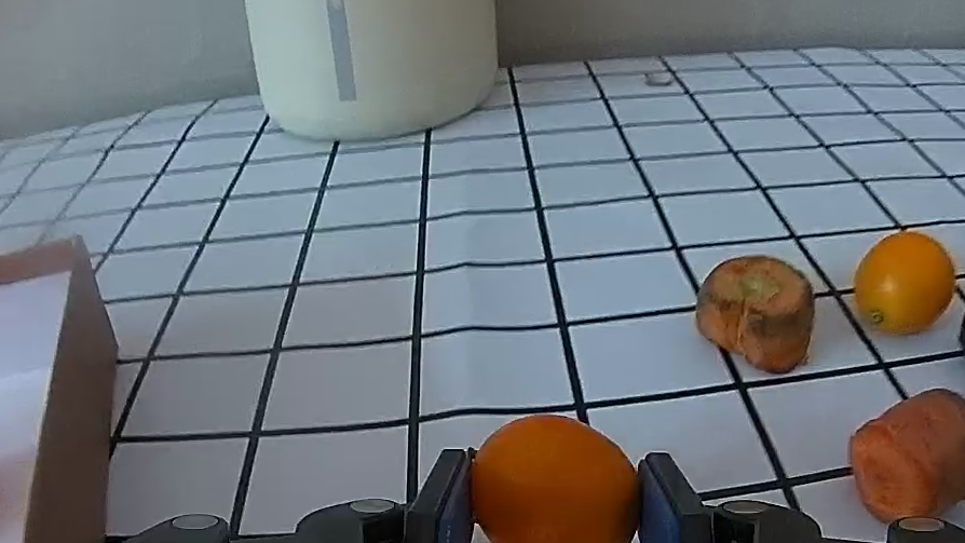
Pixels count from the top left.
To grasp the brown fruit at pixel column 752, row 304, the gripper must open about 3.6 centimetres.
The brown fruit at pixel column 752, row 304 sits 23.2 centimetres from the camera.
